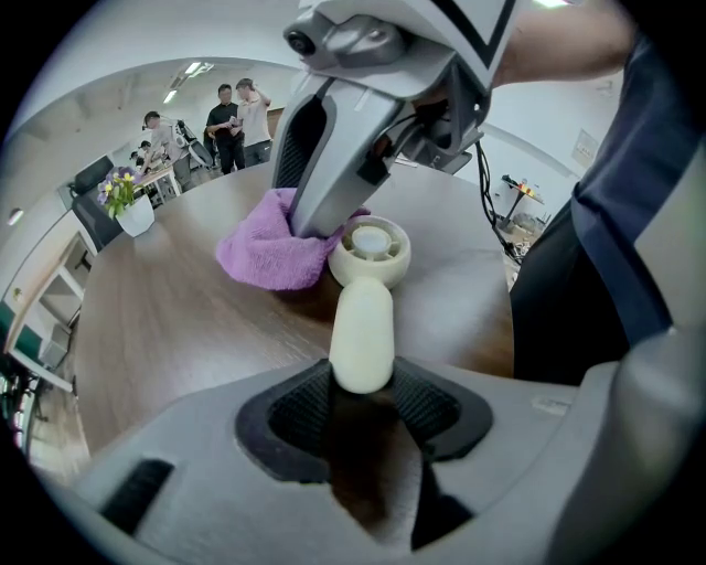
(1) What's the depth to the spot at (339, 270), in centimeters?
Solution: 12.4 centimeters.
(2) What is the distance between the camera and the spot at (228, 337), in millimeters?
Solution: 112 millimeters.
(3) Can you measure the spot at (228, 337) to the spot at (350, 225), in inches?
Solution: 5.3 inches.
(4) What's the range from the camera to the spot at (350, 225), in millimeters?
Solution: 130 millimeters.
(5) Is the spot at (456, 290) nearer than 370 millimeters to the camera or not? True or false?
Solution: True.
